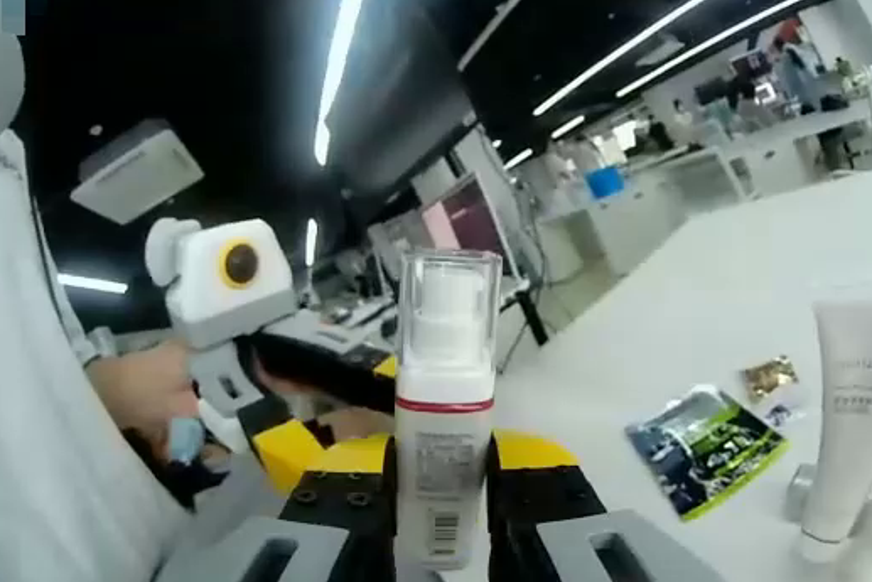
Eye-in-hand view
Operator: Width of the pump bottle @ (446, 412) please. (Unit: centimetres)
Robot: 2.7 cm
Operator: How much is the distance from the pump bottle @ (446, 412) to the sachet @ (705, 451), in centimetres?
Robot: 31.0 cm
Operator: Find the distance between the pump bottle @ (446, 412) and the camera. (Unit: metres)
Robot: 0.094 m
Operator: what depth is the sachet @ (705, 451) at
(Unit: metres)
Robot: 0.238 m
